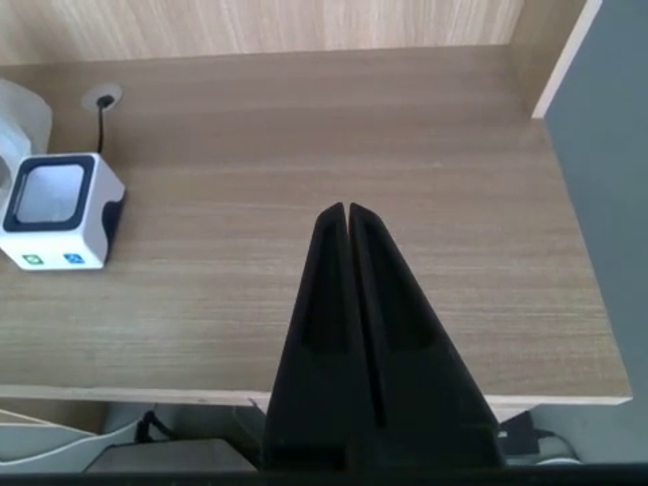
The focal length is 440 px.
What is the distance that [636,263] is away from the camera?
1290 millimetres

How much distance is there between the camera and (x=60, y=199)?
44.9 cm

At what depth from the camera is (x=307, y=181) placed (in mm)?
517

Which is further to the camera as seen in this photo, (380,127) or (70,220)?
(380,127)

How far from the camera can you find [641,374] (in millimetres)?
1129

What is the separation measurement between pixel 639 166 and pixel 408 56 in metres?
1.247

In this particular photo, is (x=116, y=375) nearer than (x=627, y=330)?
Yes

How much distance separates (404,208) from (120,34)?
1.501 feet

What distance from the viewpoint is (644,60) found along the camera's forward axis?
159.9 cm

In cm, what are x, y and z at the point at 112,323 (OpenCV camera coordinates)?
(-20.9, 8.0, 42.9)

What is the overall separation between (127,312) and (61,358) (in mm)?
72

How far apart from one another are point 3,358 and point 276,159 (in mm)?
351

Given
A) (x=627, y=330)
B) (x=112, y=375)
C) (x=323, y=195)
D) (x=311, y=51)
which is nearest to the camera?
(x=112, y=375)

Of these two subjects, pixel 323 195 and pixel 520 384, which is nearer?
pixel 520 384

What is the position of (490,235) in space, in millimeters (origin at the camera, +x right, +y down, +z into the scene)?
(179, -8, 482)

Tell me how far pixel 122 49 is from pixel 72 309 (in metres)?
0.391

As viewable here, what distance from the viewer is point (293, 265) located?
461 millimetres

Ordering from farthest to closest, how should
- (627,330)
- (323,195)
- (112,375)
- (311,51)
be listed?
(627,330) > (311,51) > (323,195) > (112,375)

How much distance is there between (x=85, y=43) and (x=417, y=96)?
18.56 inches

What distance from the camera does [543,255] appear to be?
0.471 m

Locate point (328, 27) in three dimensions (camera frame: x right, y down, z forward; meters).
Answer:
(0.006, -0.292, 0.596)

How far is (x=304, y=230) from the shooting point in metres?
0.483

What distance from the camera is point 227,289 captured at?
0.447m
